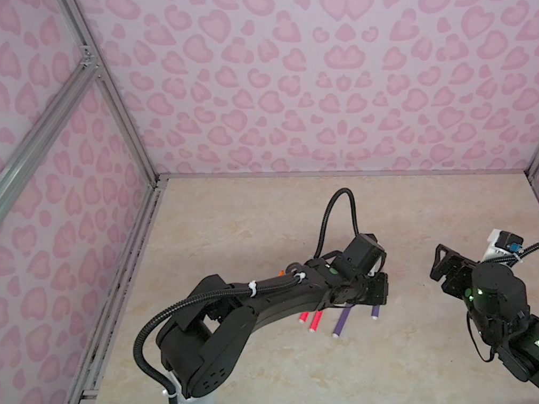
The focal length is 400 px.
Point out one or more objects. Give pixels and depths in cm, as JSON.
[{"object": "aluminium frame strut", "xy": [87, 66], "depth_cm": 91.5}]
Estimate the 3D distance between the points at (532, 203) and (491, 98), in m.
0.337
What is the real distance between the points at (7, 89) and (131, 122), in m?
0.382
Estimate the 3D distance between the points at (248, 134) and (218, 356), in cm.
78.6
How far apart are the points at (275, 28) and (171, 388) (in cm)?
77.6
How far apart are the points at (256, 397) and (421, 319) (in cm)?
40.8
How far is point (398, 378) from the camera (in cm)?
85.0
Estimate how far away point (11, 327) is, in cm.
72.7
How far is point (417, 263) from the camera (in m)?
1.034
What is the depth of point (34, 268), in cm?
78.9
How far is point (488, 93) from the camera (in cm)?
106.2
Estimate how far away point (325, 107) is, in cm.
108.7
